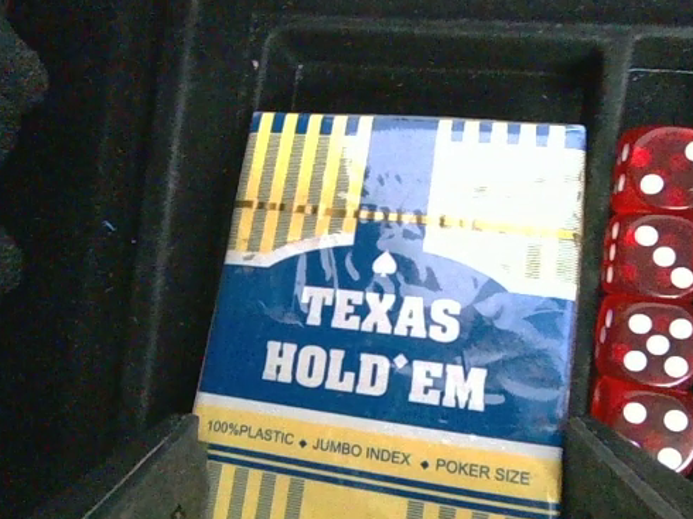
From this vantage point, how far off is the spot at column 351, row 85, in cm? -> 12.9
What is the depth value of the spot at column 348, row 58, in cm? -> 12.6
Is the spot at column 528, row 366 at a shallower depth than the spot at column 484, row 12? Yes or no? -> Yes.
quick q: the spot at column 14, row 307 under 20 cm from the cam? Yes or no? -> Yes.
Camera-to-spot at column 386, row 299 range, in cm? -> 9.7
